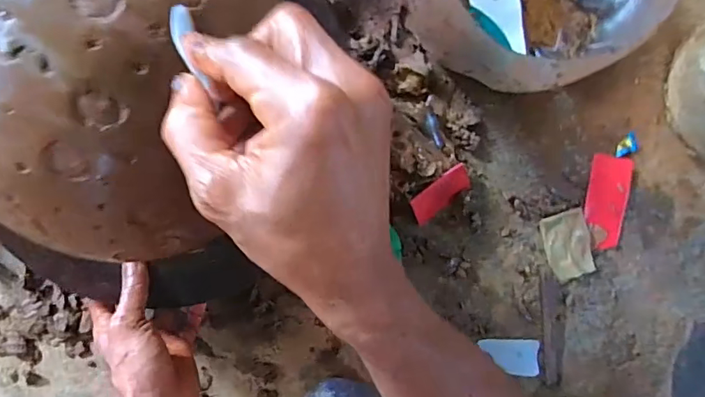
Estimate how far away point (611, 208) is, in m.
0.54
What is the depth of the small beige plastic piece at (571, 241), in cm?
53.9
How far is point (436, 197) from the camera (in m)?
0.51
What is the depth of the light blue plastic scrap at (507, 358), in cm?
54.1
